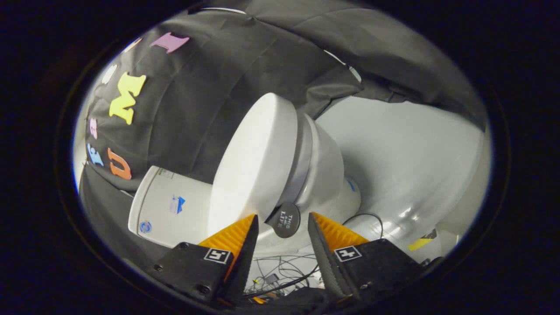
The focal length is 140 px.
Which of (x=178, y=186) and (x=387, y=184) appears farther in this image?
(x=178, y=186)

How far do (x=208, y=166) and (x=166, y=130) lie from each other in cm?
48.5

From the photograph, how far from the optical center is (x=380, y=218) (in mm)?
335

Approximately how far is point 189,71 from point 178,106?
271mm

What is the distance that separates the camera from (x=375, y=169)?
0.46 meters

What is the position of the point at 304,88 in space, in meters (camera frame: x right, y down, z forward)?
(0.147, -0.575, 0.872)

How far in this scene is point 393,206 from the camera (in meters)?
0.32

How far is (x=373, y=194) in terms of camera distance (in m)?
0.41

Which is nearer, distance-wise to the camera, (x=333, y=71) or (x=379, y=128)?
(x=379, y=128)

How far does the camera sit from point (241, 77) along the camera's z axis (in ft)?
2.31

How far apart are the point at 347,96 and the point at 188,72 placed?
107.6cm

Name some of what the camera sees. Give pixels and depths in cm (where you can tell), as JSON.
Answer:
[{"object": "black cloth wall", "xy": [205, 87], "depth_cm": 65.1}, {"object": "cistern", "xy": [168, 205]}, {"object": "bowl", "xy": [326, 174]}, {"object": "seat", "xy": [302, 162]}, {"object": "glossy white floor", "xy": [407, 166]}]

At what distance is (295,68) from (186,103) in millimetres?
746

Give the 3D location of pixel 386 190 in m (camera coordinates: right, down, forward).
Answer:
(0.354, 0.125, 0.376)

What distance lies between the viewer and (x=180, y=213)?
1.162 feet

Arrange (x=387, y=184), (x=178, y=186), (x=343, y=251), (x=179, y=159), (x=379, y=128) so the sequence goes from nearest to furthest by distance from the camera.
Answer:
(x=343, y=251) → (x=387, y=184) → (x=178, y=186) → (x=379, y=128) → (x=179, y=159)

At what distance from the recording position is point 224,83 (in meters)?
0.69

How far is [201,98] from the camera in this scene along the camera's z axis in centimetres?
68.8
